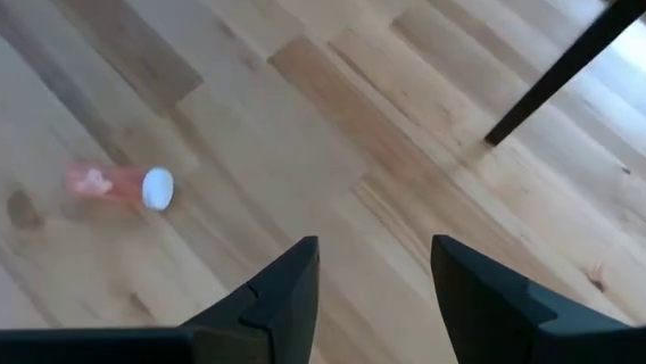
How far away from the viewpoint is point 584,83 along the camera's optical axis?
0.281 metres

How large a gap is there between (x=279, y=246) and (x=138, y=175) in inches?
4.43

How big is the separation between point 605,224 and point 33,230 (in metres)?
0.399

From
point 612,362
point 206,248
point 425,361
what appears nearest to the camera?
point 612,362

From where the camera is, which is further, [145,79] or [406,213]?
[145,79]

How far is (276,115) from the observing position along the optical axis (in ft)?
0.912

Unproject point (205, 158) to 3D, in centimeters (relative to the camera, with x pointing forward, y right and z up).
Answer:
(27.0, -8.4, 1.7)

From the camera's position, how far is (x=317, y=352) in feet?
0.768

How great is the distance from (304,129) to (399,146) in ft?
0.235

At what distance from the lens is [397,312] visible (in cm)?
23.9

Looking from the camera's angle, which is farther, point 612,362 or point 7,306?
point 7,306

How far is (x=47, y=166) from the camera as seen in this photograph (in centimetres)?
27.1

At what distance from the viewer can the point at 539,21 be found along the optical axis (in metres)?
0.296

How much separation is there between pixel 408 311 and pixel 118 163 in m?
0.227

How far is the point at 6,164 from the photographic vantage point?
0.272 m

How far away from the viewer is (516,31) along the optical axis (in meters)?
0.294

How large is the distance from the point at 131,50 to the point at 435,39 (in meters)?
0.239

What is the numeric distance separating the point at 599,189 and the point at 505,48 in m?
0.131

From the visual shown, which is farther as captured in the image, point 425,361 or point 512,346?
point 425,361

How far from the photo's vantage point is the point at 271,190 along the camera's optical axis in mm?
263

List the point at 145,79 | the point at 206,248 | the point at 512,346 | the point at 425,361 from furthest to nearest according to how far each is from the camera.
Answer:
1. the point at 145,79
2. the point at 206,248
3. the point at 425,361
4. the point at 512,346

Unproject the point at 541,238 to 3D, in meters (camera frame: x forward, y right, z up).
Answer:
(0.250, 0.155, -0.040)

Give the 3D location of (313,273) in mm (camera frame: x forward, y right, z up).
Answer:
(90, -2, -22)
